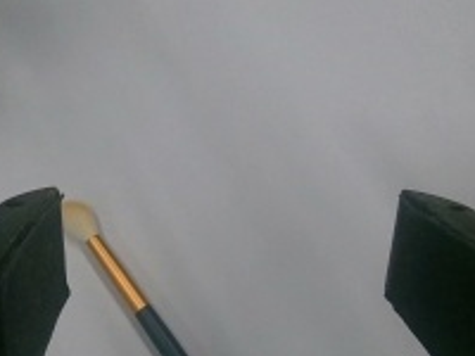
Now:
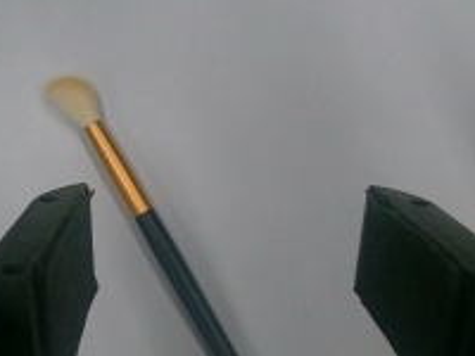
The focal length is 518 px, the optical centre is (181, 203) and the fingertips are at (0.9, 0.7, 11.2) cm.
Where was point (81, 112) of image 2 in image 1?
[82, 228]
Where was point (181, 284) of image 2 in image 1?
out of view
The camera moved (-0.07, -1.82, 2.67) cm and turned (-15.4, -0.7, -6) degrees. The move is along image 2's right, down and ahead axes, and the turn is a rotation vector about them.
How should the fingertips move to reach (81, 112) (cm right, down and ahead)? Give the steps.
Same point in image 1: (82, 228)
Lens distortion: small
Corrected for the turn = (82, 228) rotated by (15.4, 0.7, 6) degrees = (91, 77)
Disparity in y = 77 − 112 = -35 px
Pixels from centre = 77 − 203 = -126 px
Depth = (focal length × move down − pixels from centre × move ahead) / disparity = (518 × (-1.82) − (-126) × 2.67) / (-35) = (-942.76 − (-336.42)) / (-35) = -606.34 / (-35) = 17.3 cm
Right of the camera = (x − centre x) × depth / focal length = (81 − 181) × 17.3 / 518 = -3.3 cm
Down from the camera = (y − centre y) × depth / focal length = (112 − 203) × 17.3 / 518 = -3.0 cm
Offset = (right, down, depth) − fingertips = (-3.3, -3.0, 17.3) − (0.9, 0.7, 11.2) = (-4.2, -3.7, 6.1) cm
Between the fingers? no
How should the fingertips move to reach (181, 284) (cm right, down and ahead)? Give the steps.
Same point in image 1: out of view, so can't triangulate
Depth by eye ≈ 17.2 cm
Right of the camera = (x − centre x) × depth / focal length = (181 − 181) × 17.2 / 518 = 0.0 cm
Down from the camera = (y − centre y) × depth / focal length = (284 − 203) × 17.2 / 518 = 2.7 cm
Offset = (right, down, depth) − fingertips = (0.0, 2.7, 17.2) − (0.9, 0.7, 11.2) = (-0.9, 2.0, 6.0) cm
Between the fingers? no
